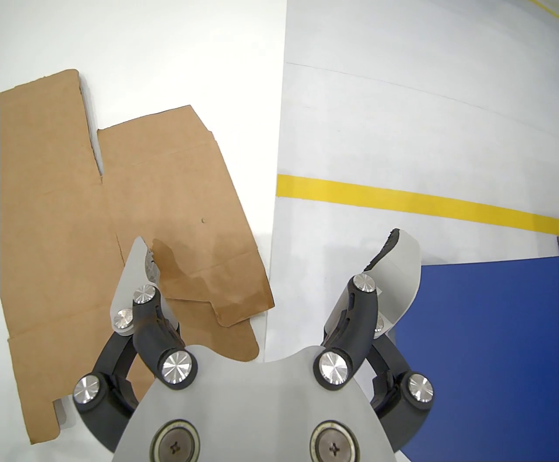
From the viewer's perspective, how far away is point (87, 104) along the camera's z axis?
0.148 meters

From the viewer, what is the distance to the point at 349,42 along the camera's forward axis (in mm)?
1094

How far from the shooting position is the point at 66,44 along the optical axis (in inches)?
6.15

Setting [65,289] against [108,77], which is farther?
[108,77]

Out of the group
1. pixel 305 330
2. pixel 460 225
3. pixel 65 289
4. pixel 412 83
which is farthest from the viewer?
pixel 412 83

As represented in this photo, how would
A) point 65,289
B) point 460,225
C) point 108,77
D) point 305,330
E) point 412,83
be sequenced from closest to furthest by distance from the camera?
point 65,289 < point 108,77 < point 305,330 < point 460,225 < point 412,83

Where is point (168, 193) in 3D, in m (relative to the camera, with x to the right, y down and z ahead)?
(-0.064, -0.024, 0.140)

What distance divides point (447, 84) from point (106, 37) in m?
1.688

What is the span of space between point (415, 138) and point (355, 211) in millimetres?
535

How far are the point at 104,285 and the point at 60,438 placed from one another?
9.0 centimetres

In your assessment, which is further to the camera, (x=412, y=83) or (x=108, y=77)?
(x=412, y=83)

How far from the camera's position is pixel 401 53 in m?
1.124

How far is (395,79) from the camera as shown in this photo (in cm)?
107.0

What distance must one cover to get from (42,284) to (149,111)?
13.2 centimetres

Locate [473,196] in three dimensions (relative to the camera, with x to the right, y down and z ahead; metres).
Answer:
(1.047, -0.169, 0.981)

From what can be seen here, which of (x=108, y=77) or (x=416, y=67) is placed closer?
(x=108, y=77)

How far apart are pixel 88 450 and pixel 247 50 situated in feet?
0.954

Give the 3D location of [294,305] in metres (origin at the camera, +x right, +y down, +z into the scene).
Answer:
(0.108, 0.295, 0.823)

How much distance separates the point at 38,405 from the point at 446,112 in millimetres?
1663

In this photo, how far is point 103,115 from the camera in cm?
14.7

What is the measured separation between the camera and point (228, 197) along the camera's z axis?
14.2cm

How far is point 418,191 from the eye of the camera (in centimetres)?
94.5

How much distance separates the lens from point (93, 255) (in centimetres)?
13.2
